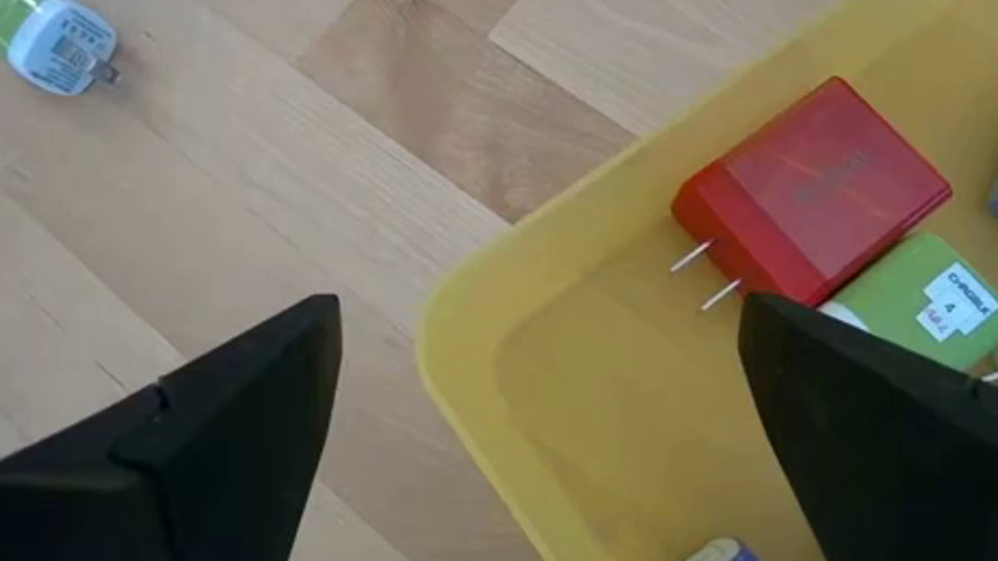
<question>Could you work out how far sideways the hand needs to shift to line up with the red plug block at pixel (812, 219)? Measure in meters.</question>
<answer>0.074 m to the right</answer>
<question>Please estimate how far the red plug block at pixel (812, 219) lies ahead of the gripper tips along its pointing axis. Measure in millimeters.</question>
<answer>73 mm</answer>
